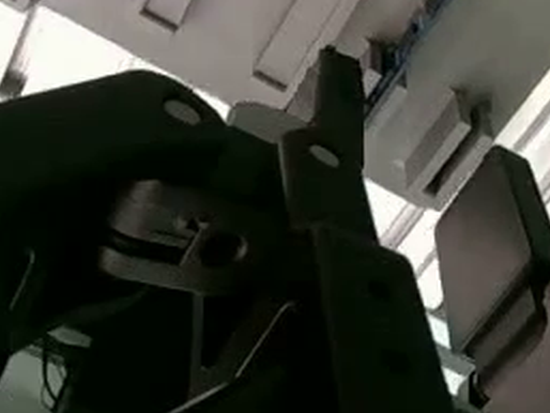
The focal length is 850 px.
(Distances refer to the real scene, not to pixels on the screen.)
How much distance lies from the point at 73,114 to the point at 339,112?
47 millimetres

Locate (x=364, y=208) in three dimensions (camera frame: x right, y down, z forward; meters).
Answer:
(0.012, 0.000, 0.112)

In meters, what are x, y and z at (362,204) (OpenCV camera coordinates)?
(0.012, 0.000, 0.112)

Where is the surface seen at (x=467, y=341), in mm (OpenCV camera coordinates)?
(31, 22, 134)

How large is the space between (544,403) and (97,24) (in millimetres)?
239

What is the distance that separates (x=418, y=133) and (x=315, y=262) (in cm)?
22.7

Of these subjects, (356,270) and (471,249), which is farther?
(471,249)

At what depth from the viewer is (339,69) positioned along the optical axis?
0.147 metres

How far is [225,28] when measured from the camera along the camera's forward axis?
11.76 inches

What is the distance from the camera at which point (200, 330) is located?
0.105 m

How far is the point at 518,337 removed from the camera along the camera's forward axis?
12.3 cm

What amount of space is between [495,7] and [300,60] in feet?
0.226

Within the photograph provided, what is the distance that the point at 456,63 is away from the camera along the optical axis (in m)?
0.296

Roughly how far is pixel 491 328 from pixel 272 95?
0.189 metres

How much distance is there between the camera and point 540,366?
11.2 cm

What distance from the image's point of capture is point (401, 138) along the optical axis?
1.027 feet

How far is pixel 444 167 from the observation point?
30.3 centimetres

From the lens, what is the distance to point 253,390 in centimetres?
8.2

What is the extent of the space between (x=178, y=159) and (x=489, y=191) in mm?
64
